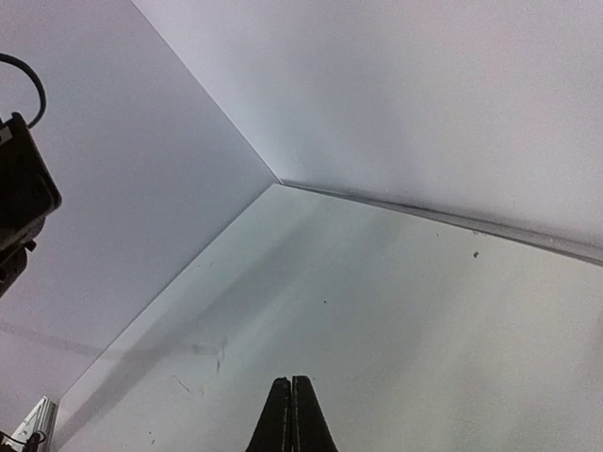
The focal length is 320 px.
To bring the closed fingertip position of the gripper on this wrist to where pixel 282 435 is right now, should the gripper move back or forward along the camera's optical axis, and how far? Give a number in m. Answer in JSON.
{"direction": "back", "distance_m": 0.030}

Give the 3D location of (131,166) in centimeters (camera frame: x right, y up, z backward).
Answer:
(-30.4, 11.2, -54.4)

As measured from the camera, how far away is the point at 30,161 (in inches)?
5.39

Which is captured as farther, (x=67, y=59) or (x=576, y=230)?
(x=67, y=59)

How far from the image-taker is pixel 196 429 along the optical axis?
260 millimetres

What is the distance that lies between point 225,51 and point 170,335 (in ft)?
1.367

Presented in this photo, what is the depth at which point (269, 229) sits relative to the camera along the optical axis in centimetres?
50.2

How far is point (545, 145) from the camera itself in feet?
0.517

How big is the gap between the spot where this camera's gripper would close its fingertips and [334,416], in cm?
13.4

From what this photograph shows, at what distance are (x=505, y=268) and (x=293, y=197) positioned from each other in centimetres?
38.0

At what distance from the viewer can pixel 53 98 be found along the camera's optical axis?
45.1 cm

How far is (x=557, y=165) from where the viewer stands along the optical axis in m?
0.159

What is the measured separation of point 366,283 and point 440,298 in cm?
7.7

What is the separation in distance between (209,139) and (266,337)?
425mm

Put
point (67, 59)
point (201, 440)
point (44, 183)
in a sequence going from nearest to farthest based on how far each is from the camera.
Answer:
point (44, 183) → point (201, 440) → point (67, 59)

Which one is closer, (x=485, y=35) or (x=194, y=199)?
(x=485, y=35)

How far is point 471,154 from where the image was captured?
222 mm

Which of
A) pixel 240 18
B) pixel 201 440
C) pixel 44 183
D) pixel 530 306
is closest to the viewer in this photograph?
pixel 44 183

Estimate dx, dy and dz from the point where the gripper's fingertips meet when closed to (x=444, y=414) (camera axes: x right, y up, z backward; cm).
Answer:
(8.7, -5.7, -6.0)

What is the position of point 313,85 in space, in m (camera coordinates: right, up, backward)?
(0.019, 0.147, -0.316)

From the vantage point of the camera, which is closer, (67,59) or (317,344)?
(317,344)

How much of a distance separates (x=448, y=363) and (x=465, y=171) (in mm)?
152

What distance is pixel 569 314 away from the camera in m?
0.140

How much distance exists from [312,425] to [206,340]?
1.110 feet

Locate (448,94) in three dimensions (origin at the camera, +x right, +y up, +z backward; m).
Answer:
(0.107, 0.092, -0.196)

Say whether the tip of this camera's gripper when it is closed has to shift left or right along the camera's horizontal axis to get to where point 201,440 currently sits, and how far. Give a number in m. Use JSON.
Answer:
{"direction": "left", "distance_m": 0.086}

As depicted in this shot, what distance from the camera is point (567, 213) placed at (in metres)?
0.174
